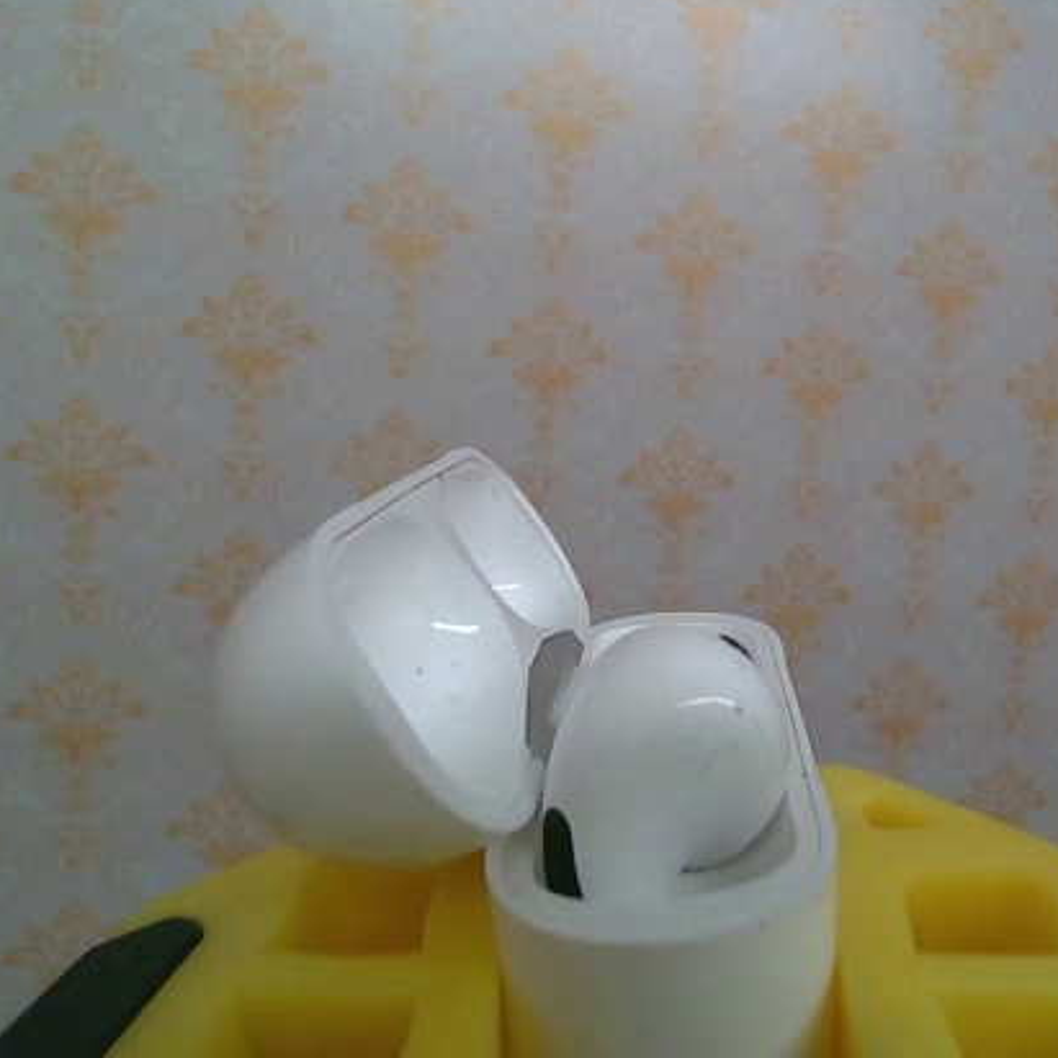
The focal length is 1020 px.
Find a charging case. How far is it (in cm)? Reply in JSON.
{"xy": [400, 660], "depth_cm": 6.4}
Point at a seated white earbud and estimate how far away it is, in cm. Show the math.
Location: (668, 768)
Endpoints: (549, 763), (788, 763)
Size in pixels = 788 − 549 = 239 px
Real size ≈ 1.6 cm
Distance from the camera = focal length × real size / size in pixels = 1020 × 1.6 / 239 = 6.8 cm
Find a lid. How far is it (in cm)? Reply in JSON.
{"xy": [446, 583], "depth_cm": 7.6}
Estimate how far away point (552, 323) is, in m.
0.509
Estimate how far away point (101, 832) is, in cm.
49.3
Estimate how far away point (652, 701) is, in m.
0.067
